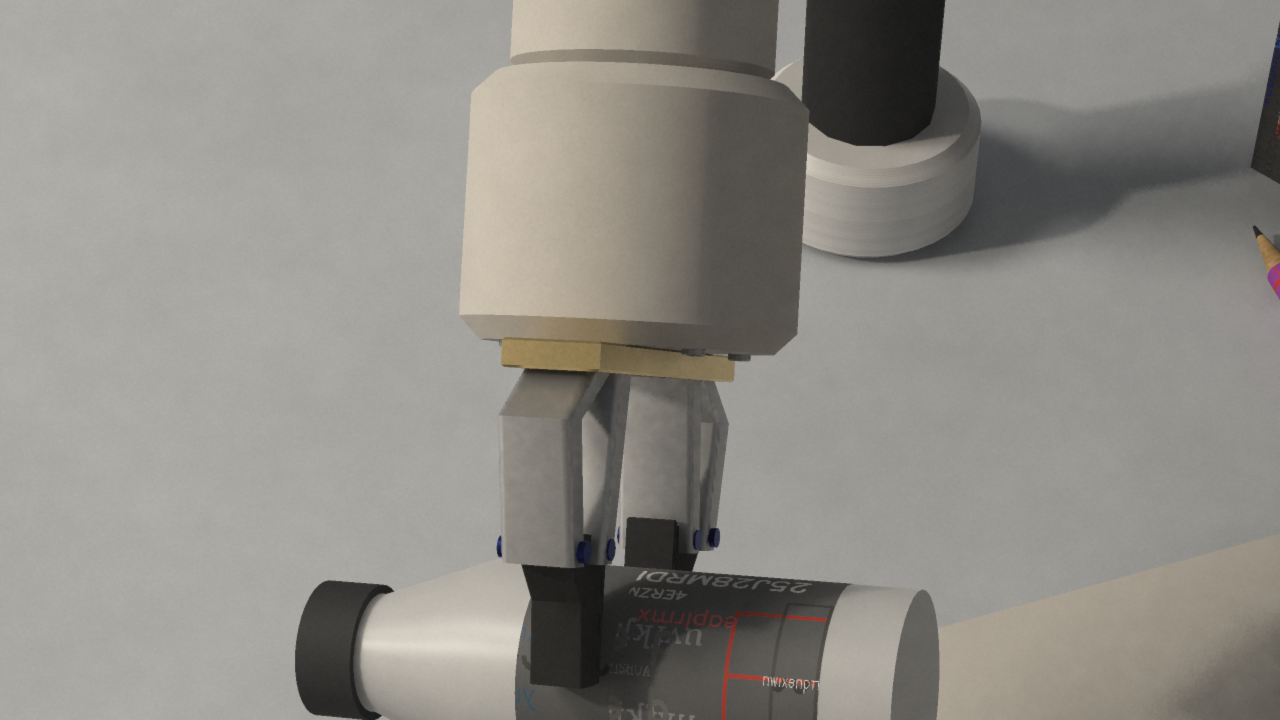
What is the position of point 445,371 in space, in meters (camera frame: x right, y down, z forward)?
(-0.057, 0.003, 0.789)

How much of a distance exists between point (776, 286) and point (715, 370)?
2.02 inches

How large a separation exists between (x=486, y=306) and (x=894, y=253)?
28.5 cm

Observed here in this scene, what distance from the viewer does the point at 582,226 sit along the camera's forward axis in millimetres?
544

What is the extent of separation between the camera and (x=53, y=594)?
725 millimetres

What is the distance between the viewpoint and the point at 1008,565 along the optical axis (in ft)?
2.40

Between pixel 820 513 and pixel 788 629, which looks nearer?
pixel 788 629

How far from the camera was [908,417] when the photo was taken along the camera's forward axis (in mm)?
774

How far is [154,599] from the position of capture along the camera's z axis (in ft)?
2.37

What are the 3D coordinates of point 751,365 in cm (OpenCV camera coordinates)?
(3.3, 0.2, 79.0)

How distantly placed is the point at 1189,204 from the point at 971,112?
3.10 inches

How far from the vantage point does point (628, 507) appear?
604 mm

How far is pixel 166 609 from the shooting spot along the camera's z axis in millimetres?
721

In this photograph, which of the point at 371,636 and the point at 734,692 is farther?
the point at 371,636

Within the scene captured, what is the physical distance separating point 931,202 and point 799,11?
0.13 meters

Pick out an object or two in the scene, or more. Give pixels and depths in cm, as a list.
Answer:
- bottle [645, 656]: 55.2 cm

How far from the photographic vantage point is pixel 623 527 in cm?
60.5

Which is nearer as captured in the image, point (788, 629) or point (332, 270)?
point (788, 629)
